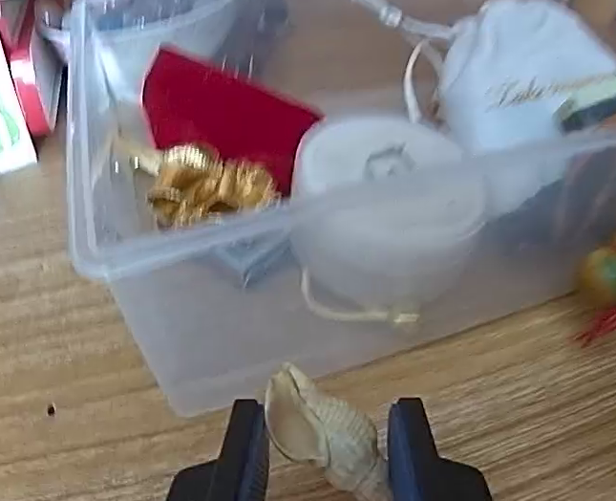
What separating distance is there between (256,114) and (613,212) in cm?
13.9

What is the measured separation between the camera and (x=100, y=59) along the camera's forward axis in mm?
239

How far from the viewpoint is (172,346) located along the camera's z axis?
14.1cm

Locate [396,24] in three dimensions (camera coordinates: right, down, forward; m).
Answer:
(0.039, -0.101, 0.247)

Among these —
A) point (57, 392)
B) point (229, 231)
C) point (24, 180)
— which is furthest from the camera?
point (24, 180)

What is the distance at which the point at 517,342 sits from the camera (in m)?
0.18

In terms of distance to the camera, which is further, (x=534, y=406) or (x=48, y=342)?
(x=48, y=342)

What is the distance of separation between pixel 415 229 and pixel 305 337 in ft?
0.14

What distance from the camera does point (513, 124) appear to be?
0.687 feet

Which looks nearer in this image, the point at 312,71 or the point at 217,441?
the point at 217,441

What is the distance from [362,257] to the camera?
0.452 feet

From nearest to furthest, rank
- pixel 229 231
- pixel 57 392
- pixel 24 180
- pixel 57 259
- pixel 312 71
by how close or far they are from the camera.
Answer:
pixel 229 231
pixel 57 392
pixel 57 259
pixel 24 180
pixel 312 71

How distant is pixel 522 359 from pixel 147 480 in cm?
12.2

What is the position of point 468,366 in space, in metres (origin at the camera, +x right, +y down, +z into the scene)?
(0.051, 0.037, 0.179)

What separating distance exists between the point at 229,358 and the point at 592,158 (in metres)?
0.11

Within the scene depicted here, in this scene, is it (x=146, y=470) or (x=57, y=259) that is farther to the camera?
(x=57, y=259)

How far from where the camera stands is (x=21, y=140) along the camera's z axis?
251mm

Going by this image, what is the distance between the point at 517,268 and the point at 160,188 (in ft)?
0.38

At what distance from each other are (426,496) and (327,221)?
6.1cm

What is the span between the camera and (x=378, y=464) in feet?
0.39

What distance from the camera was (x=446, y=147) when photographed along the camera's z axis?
19.8cm

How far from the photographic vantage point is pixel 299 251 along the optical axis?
0.13m

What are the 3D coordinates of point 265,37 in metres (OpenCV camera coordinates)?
(-0.020, -0.099, 0.260)
